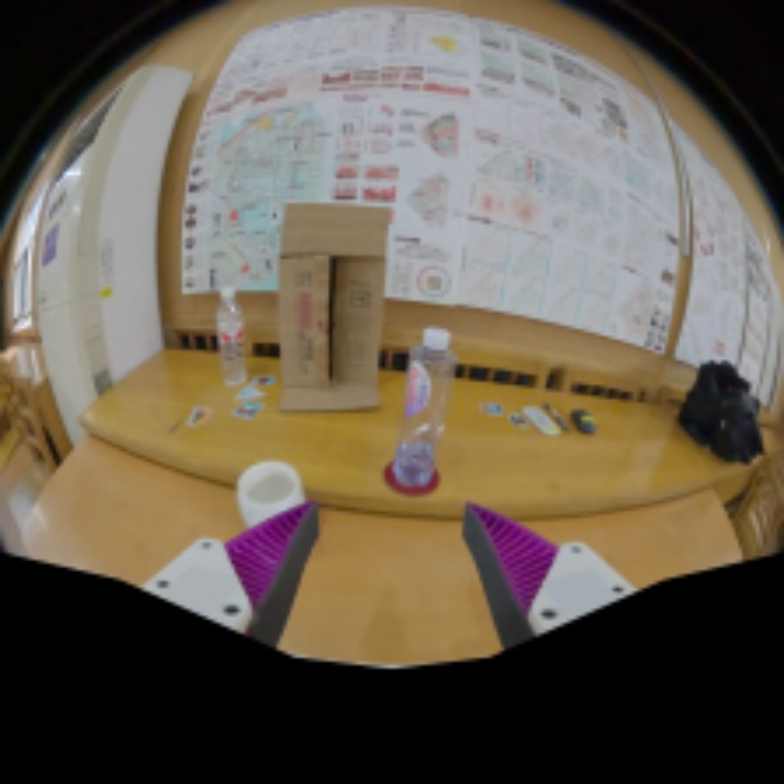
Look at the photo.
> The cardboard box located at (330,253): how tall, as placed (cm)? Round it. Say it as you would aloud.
forty-four centimetres
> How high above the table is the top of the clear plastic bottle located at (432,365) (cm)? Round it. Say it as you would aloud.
twenty-eight centimetres
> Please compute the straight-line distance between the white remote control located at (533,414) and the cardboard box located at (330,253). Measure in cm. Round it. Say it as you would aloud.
fifty-eight centimetres
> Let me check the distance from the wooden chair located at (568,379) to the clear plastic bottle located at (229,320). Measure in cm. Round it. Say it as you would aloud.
ninety-four centimetres
